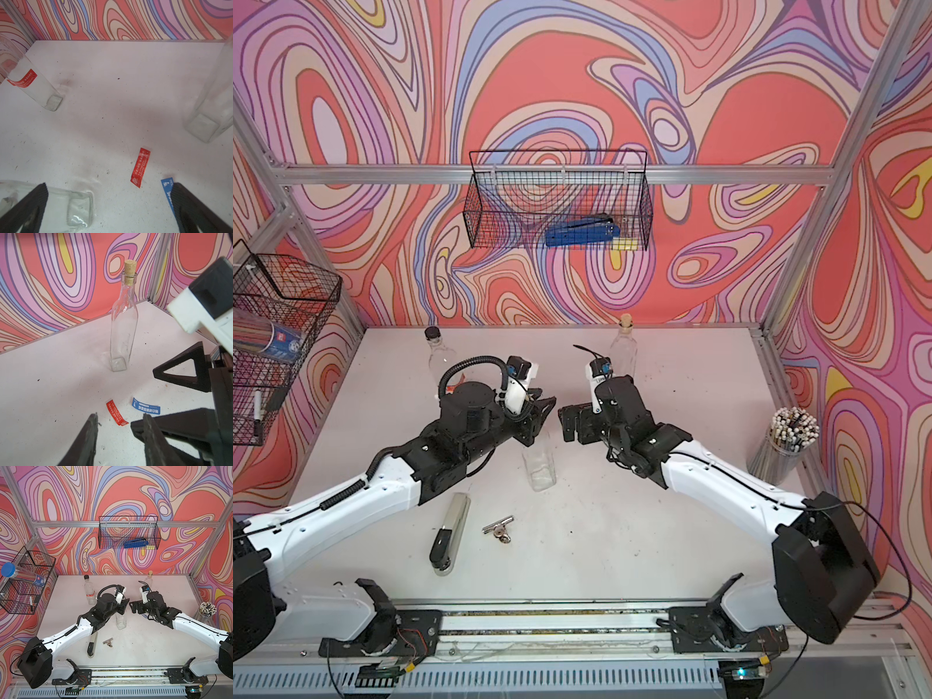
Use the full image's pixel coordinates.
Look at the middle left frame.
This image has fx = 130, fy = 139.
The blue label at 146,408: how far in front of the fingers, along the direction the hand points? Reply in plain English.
Roughly 17.3 cm ahead of the tips.
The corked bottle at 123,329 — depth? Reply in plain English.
Its depth is about 30.2 cm.
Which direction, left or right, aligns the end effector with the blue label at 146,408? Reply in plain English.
Should be right.
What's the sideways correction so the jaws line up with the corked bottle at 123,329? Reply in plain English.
That's 1.1 cm to the right.
